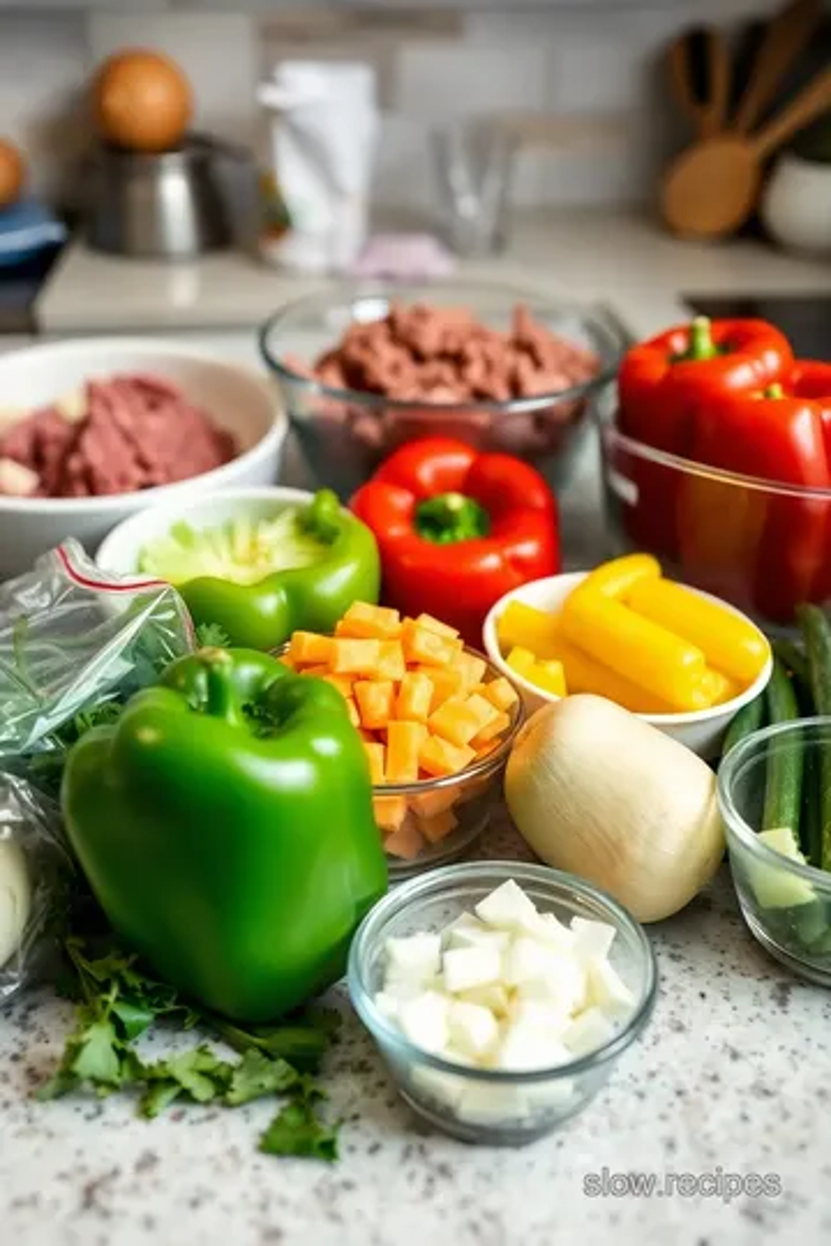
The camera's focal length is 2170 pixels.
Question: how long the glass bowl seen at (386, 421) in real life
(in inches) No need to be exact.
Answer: Around 6 in, longest side.

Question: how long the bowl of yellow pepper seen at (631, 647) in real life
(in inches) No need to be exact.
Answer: Around 4 in, longest side.

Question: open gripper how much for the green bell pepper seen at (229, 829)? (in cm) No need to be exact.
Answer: roughly 9 cm

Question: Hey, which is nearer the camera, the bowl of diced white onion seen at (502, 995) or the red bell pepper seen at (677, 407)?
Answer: Looks like the bowl of diced white onion.

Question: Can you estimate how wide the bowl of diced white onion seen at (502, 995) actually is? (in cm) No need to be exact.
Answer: Probably around 9 cm.

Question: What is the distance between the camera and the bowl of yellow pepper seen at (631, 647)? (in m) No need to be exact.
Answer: About 0.77 m from the camera.

